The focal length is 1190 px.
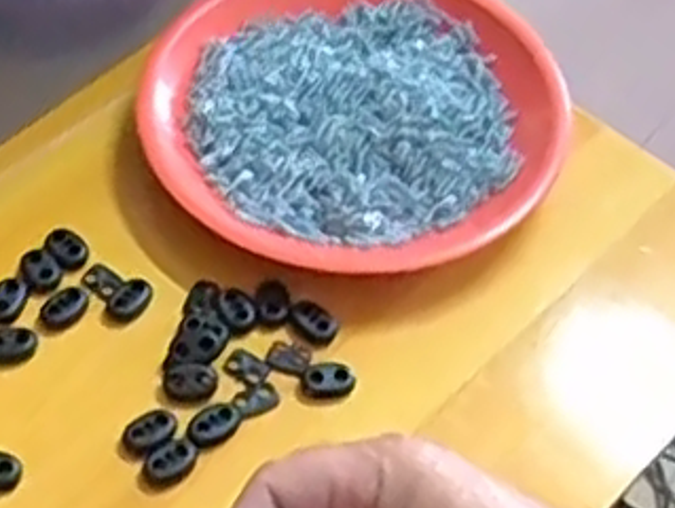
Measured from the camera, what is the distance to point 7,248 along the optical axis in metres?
0.52

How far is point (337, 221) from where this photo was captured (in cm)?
52.3

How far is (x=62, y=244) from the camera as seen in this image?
51.8 centimetres

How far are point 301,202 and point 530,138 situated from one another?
0.11 m

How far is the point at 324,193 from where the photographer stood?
527 millimetres

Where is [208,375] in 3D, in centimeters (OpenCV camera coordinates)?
(-5.2, 4.9, 47.9)

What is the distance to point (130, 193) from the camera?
0.54 m

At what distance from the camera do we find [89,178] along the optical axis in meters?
0.54

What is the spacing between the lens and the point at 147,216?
533mm

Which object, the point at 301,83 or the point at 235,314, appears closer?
the point at 235,314

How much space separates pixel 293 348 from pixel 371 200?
8.1cm

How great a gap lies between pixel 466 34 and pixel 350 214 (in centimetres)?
12.5

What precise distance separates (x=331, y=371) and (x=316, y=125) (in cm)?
12.5

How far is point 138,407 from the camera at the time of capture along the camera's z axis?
474 mm

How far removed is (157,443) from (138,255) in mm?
92

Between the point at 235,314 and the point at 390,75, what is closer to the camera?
the point at 235,314

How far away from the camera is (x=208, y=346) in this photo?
483mm

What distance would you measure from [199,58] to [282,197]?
0.308 feet

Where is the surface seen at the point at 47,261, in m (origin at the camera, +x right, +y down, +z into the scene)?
(-0.125, 0.003, 0.512)

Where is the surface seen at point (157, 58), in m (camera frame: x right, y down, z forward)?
(-0.085, -0.093, 0.561)
